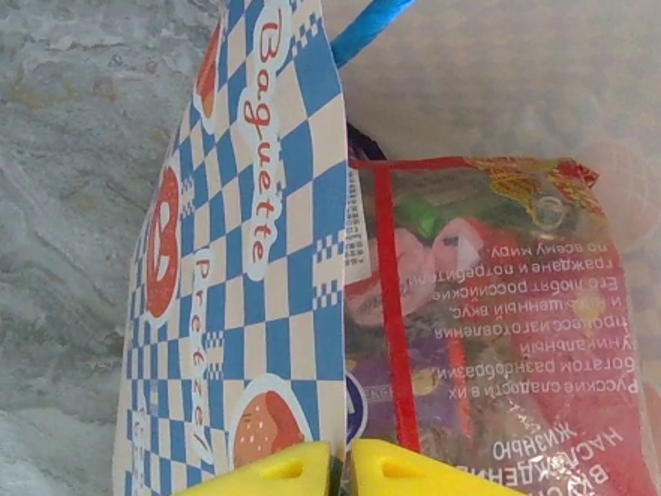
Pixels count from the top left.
Input: If someone blew on the fruit-printed plastic candy packet located at <490, 345> from the side facing away from the middle of the photo, which way would it drift in the image, right or left?
A: right
B: left
Output: B
Input: Which way, right or left, should a helper shove the fruit-printed plastic candy packet located at <490, 345>, as seen by the camera, so the gap between it and the gripper grows?
A: right
B: left
Output: A
